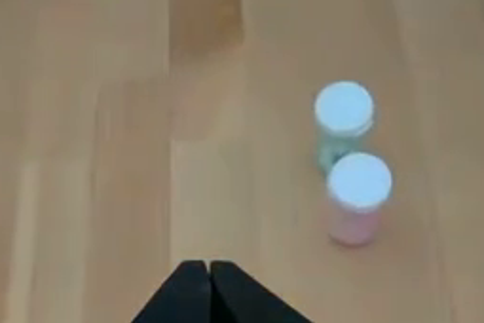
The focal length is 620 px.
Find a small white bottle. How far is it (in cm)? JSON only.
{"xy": [342, 101], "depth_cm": 28.6}
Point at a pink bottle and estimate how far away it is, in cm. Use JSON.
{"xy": [359, 177], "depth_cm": 27.0}
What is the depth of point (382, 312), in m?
0.304
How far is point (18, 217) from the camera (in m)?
0.369
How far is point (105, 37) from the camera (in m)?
0.411
